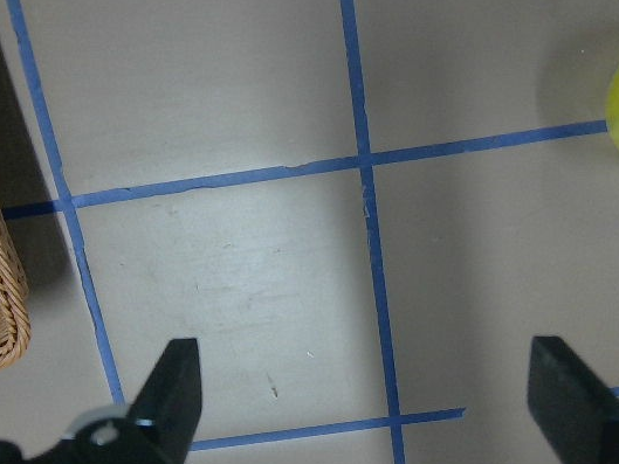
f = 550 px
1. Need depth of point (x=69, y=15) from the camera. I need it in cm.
About 39.4 centimeters.
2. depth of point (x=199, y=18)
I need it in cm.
About 39.3 centimeters from the camera.
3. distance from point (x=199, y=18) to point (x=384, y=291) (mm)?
Best guess: 256 millimeters.
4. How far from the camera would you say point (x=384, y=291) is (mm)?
The depth is 454 millimeters.
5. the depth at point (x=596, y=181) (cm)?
Estimated at 42.5 centimeters.
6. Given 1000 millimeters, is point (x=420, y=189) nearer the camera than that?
Yes
